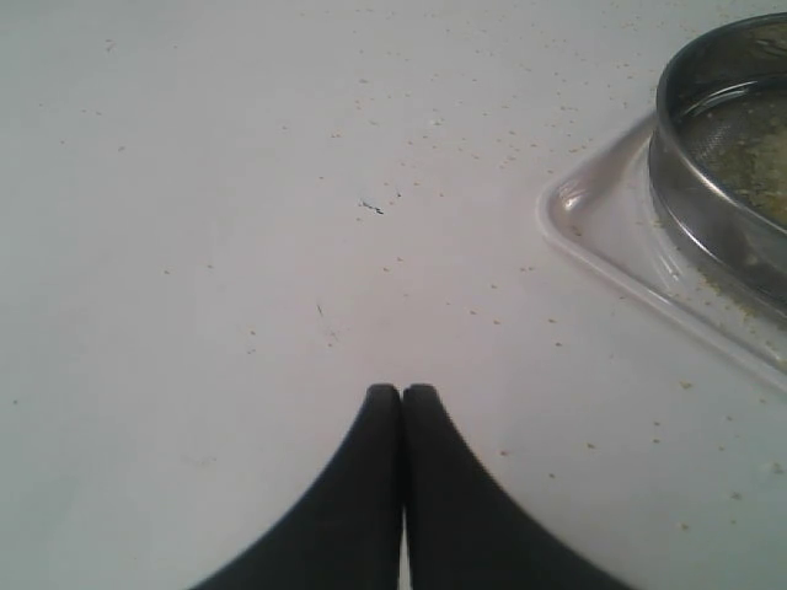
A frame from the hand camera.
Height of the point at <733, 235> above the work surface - 3.7 centimeters
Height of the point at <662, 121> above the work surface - 4.8 centimeters
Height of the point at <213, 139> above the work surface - 0.0 centimeters
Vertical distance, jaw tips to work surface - 10.5 centimeters
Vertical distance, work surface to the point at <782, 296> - 2.1 centimeters
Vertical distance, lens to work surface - 21.5 centimeters
